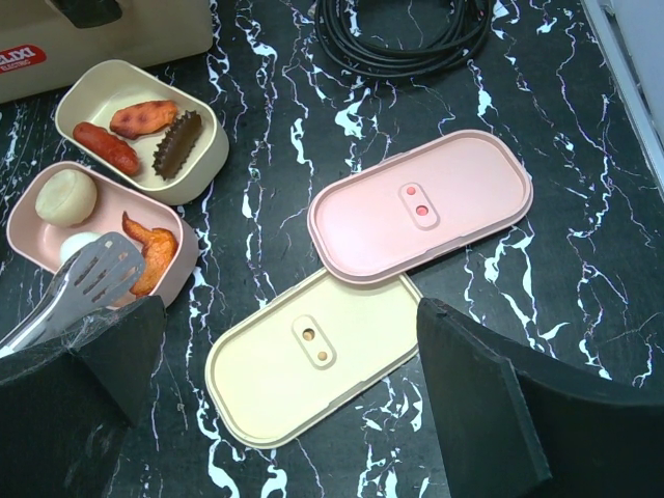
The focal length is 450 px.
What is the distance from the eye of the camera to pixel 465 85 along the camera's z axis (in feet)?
1.420

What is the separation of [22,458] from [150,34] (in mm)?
481

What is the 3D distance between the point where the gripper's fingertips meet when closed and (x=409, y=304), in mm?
233

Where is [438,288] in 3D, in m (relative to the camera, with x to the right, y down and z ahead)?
(0.087, 0.033, 0.372)

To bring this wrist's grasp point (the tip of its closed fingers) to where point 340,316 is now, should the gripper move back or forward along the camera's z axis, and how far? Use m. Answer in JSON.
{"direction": "forward", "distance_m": 0.223}

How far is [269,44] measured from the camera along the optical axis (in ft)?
1.614

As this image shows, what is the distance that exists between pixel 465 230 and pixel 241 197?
208 mm

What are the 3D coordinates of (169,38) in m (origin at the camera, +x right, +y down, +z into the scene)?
(-0.171, -0.221, 0.464)

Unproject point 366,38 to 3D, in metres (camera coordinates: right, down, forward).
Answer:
(0.036, -0.219, 0.471)

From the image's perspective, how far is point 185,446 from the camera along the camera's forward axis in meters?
0.362

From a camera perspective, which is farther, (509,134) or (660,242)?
(509,134)

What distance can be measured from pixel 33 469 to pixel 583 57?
0.495 metres

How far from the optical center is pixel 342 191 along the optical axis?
1.330ft

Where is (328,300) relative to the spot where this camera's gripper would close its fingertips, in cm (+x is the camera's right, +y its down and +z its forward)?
(1.2, 2.4, 22.9)

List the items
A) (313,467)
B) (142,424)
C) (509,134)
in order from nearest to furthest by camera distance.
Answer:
(313,467)
(142,424)
(509,134)

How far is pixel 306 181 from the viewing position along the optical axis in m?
0.426

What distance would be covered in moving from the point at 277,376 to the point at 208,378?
2.25 inches

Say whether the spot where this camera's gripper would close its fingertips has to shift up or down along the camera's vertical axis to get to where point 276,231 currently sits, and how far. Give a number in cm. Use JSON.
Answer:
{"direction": "up", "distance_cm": 3.5}

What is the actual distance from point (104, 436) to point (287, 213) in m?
0.325

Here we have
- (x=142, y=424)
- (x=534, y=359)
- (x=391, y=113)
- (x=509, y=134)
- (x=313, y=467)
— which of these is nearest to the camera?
(x=534, y=359)

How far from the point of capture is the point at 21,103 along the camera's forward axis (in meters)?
0.528

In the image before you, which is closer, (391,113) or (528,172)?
(528,172)

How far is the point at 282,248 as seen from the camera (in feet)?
1.336

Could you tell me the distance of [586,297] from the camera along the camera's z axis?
35.2cm

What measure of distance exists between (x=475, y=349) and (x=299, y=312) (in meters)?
0.287

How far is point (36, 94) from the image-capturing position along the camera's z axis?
0.527 m

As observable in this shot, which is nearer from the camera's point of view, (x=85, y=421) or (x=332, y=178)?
(x=85, y=421)
